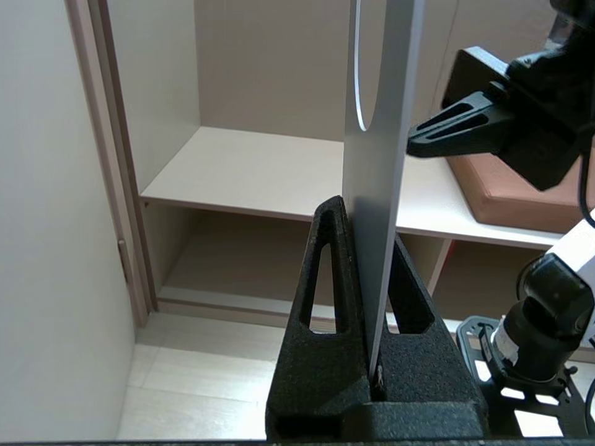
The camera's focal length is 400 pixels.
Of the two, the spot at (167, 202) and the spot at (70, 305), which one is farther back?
That would be the spot at (167, 202).
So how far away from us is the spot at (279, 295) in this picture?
I'd say 1181 mm.
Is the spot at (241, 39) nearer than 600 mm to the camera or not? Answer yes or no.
no
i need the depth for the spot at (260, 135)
The depth is 1267 mm.
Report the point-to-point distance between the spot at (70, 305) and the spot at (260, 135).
It's about 768 mm.
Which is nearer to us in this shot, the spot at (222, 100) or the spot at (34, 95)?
Closer: the spot at (34, 95)
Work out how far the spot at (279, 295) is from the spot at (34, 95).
Somewhere around 787 mm.
